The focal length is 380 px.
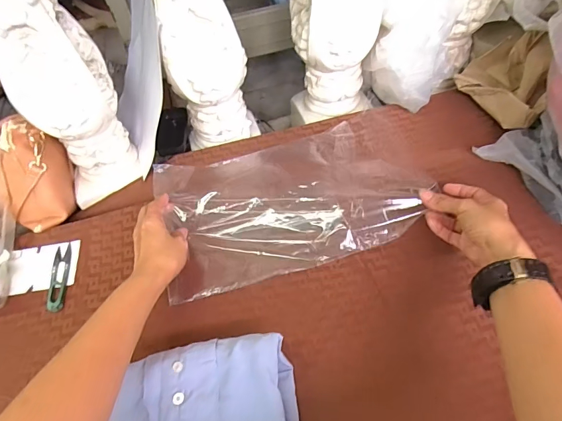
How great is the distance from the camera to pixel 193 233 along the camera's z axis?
0.555m

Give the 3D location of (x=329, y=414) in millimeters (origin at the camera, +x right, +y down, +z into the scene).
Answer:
(52, 220, 414)

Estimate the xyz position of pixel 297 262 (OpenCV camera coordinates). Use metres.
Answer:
(0.023, 0.071, 0.521)

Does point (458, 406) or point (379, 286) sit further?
point (379, 286)

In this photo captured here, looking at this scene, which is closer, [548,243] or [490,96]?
[548,243]

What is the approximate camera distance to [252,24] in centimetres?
88.4

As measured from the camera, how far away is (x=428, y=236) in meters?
0.531

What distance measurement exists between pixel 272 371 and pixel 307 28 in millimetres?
469

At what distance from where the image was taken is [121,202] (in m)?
0.626

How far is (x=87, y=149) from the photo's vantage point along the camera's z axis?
0.595 m

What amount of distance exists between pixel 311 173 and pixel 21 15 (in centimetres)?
40.0

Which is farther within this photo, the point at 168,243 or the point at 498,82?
the point at 498,82

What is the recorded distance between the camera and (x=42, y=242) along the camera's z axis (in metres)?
0.570

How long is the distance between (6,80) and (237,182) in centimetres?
32.3

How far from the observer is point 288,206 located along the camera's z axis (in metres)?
0.533

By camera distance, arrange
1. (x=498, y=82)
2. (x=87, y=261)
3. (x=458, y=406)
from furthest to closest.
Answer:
(x=498, y=82), (x=87, y=261), (x=458, y=406)

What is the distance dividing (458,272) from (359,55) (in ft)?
1.154

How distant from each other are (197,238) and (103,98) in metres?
0.241

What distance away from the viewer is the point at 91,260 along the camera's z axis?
21.62 inches

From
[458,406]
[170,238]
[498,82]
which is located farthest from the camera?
[498,82]

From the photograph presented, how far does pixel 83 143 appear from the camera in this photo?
0.590 meters

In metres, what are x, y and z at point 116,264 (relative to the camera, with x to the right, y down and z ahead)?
(-0.231, 0.076, 0.541)

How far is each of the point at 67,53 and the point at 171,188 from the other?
8.56 inches
